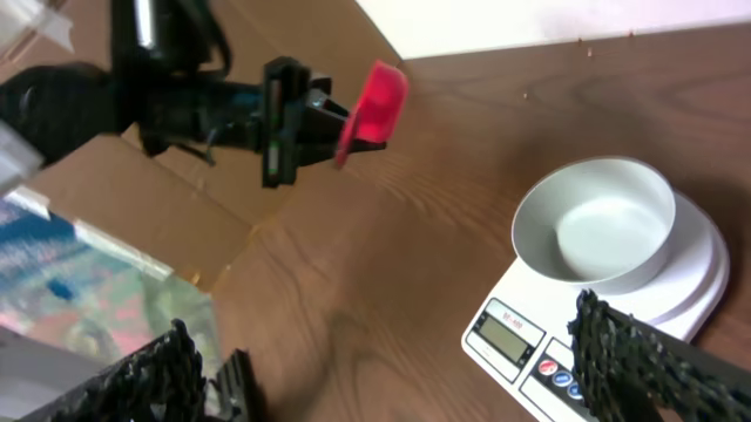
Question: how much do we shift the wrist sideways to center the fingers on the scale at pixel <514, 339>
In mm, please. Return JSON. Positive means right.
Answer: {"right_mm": 130}

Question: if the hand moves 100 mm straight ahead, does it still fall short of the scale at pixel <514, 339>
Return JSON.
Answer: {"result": true}

